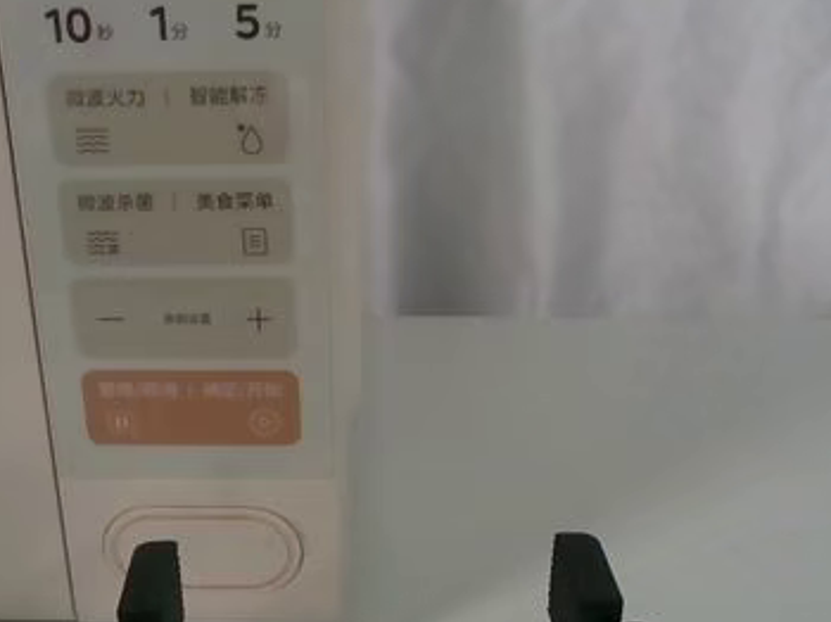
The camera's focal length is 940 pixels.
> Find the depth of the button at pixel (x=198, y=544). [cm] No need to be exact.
That's 27 cm.
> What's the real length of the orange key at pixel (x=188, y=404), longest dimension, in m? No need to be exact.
I make the orange key at pixel (x=188, y=404) about 0.06 m.
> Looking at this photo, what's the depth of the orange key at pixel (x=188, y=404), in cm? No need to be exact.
Roughly 25 cm from the viewpoint.
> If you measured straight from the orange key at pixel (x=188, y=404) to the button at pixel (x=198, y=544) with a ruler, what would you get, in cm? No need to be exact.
Best guess: 5 cm.
